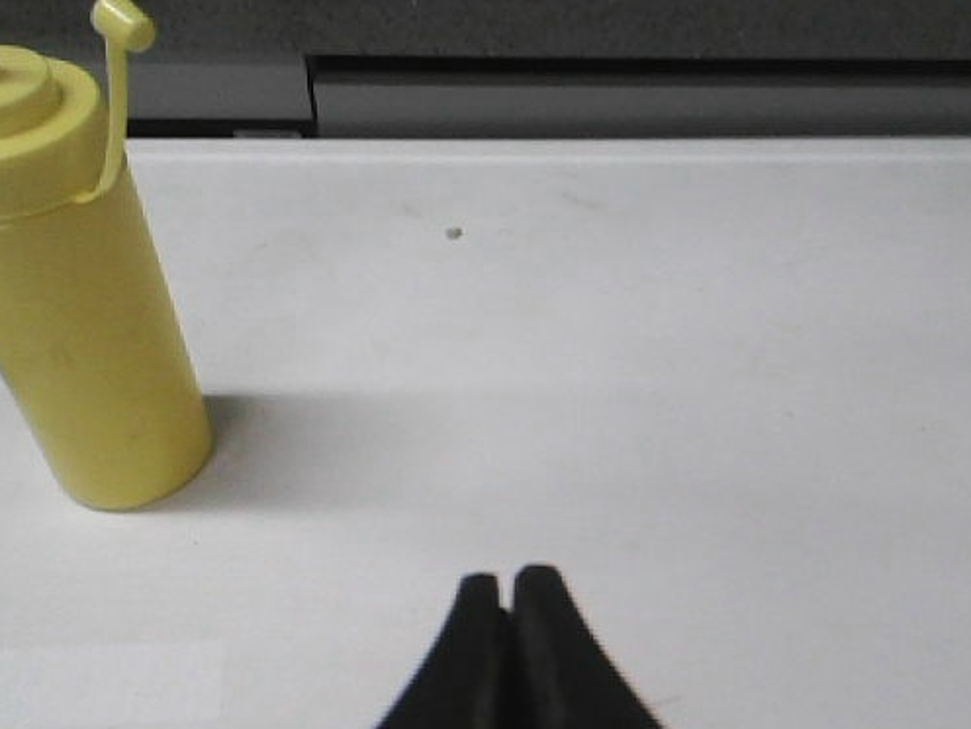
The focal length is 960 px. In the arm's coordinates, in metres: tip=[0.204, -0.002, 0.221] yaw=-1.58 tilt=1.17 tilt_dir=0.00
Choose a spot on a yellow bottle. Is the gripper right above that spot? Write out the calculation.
Yellow bottle: at (2, 134)
Where the gripper would land: below the picture
Error right in the picture ≈ -0.146 m
Error up in the picture ≈ 0.182 m
Picture right, in the arm's axes = (cos(yaw), sin(yaw)) = (cos(-1.58), sin(-1.58)) = (-0.009, -1.000)
Picture up, in the arm's axes = (-sin(yaw), cos(yaw)) = (1.000, -0.009)
Move = error right × picture right + error up × picture up = -0.146 × (-0.009, -1.000) + 0.182 × (1.000, -0.009) = (0.183, 0.144) m
Target = tip + move = (0.204, -0.002) + (0.183, 0.144) = (0.387, 0.142) m
Length of the move = √(0.183² + 0.144²) = 0.233 m
Lined up (within 0.02 m)? 0.233 ≥ 0.02, so no
